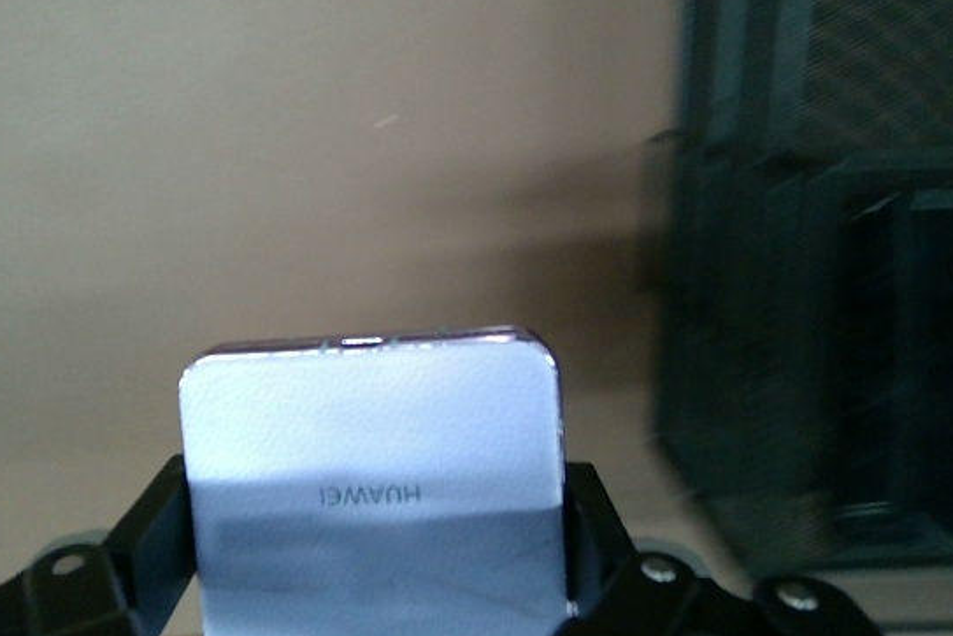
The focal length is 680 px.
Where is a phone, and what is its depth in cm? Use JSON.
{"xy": [378, 475], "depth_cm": 12.8}
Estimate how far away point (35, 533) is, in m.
0.421
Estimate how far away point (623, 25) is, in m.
0.375
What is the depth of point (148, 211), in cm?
38.5
